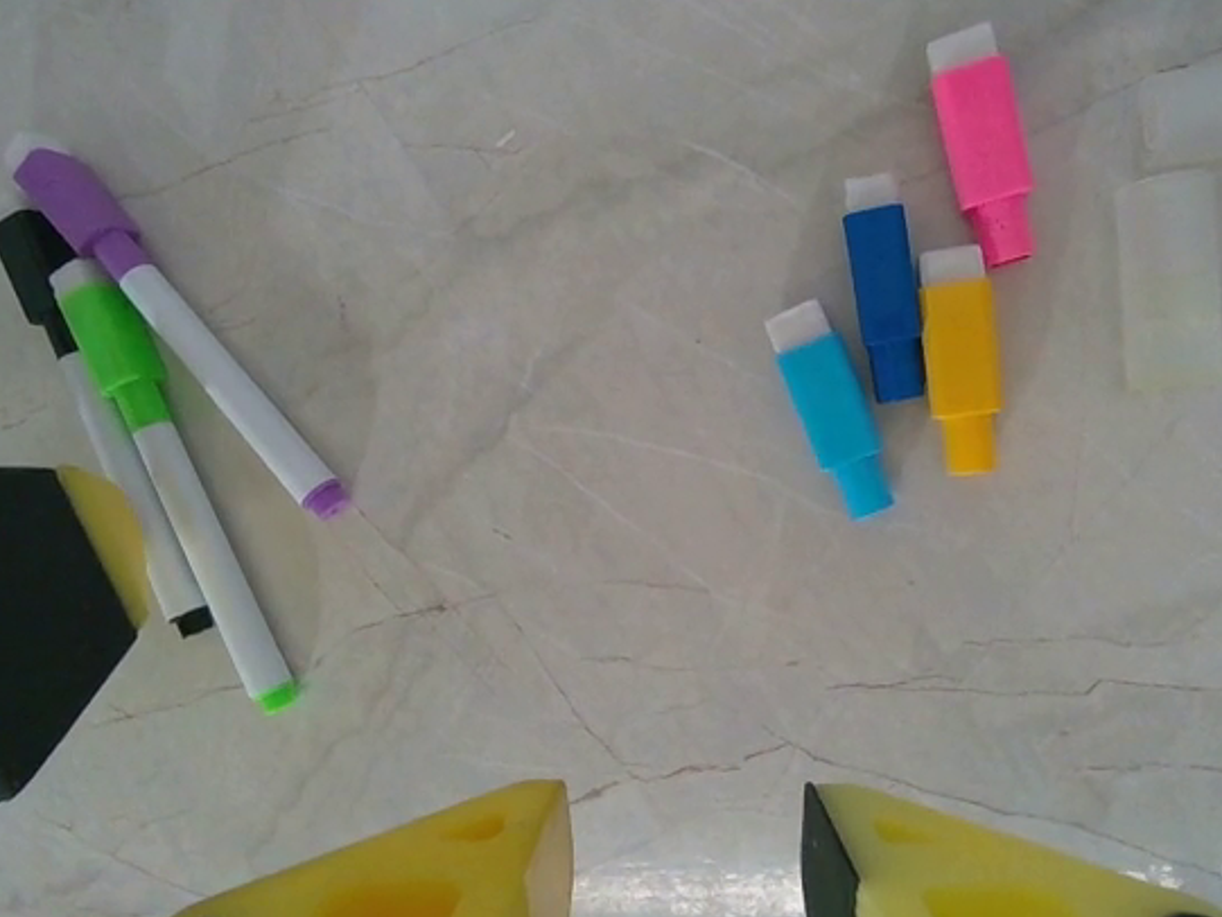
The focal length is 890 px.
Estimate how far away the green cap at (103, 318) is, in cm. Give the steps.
Actual size ≈ 4.1 cm
Endpoints: (77, 260), (152, 424)
Size in pixels = √((152 - 77)² + (424 - 260)²) = 180 px
Depth = focal length × actual size / size in pixels = 890 × 4.1 / 180 = 20.3 cm
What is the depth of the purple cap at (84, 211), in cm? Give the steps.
Actual size ≈ 3.5 cm
Endpoints: (30, 149), (134, 268)
Size in pixels = √((134 - 30)² + (268 - 149)²) = 158 px
Depth = focal length × actual size / size in pixels = 890 × 3.5 / 158 = 19.7 cm
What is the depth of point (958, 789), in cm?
17.7
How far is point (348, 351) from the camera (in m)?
0.20
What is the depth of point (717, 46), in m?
0.17
